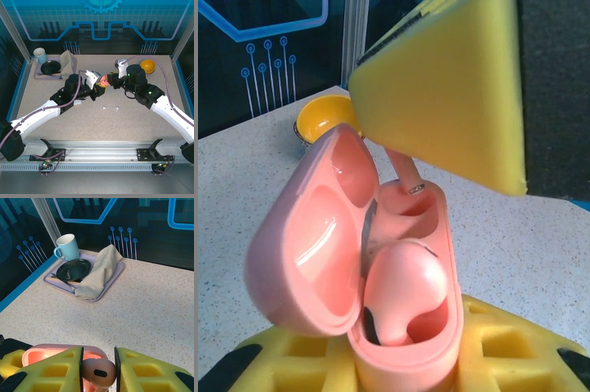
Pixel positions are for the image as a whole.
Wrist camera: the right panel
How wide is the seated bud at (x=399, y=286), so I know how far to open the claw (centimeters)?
Approximately 1.8 centimeters.

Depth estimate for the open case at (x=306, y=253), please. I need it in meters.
Its depth is about 0.057 meters.

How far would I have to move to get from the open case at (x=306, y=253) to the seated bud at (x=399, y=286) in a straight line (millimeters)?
roughly 19 millimeters

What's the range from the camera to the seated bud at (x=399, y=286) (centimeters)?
6.1 centimeters from the camera.

